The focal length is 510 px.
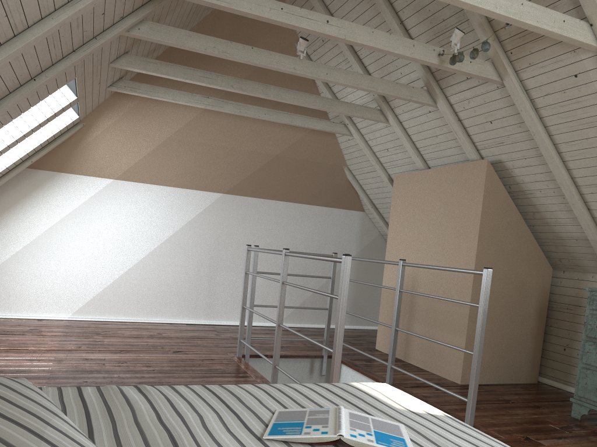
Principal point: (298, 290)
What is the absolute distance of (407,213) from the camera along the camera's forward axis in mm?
4245

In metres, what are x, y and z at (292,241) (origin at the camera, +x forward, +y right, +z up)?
(5.34, -0.06, 0.51)

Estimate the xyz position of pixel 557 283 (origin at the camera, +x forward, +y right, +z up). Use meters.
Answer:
(3.82, 1.92, 0.05)

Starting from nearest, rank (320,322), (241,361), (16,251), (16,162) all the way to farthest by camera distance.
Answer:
(241,361) → (16,162) → (16,251) → (320,322)

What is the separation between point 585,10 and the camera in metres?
2.28

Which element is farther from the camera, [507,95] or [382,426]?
[507,95]

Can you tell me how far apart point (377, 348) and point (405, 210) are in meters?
1.23

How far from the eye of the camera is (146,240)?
4.79 metres

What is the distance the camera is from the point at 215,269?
5067 mm

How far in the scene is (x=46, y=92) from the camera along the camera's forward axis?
288 cm

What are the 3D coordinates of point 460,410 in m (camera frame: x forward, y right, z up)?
(2.93, 0.92, -0.69)

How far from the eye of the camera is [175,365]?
10.9 ft

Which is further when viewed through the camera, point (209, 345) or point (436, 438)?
point (209, 345)

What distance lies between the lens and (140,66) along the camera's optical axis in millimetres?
3293

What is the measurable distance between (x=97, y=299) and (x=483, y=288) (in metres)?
3.48

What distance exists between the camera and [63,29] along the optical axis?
87.4 inches

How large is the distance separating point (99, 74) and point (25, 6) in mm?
1596

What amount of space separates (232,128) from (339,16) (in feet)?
4.56

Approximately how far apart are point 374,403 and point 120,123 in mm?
3827

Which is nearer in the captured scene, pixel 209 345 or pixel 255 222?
pixel 209 345

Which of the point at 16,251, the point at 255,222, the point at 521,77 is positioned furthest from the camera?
the point at 255,222

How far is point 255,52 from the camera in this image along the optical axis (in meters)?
2.96

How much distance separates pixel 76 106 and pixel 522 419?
143 inches
